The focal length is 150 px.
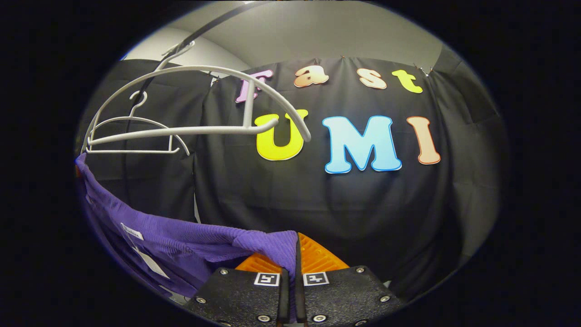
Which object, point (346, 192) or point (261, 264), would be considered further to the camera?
point (346, 192)

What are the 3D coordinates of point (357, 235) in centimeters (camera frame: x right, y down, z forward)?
(27.3, 32.4, 49.3)

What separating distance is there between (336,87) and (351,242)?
0.882 meters

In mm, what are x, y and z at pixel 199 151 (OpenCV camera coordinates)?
(-602, -115, 806)

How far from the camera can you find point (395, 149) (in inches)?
20.16

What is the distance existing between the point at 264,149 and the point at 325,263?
0.678 m

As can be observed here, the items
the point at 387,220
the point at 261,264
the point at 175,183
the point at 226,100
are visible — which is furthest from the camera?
the point at 226,100

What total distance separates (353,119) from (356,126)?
1.94 inches

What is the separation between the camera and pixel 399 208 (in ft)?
1.514

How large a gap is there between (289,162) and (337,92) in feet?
1.670

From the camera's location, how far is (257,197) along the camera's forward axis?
65.0 centimetres

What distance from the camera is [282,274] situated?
0.069 meters

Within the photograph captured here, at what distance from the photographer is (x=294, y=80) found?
76.6 cm

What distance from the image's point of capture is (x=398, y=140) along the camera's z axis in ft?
1.682

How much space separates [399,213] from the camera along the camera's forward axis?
0.458 meters

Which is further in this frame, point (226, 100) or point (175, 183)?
point (226, 100)

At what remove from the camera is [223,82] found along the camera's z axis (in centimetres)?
93.5

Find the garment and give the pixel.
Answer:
(182, 238)
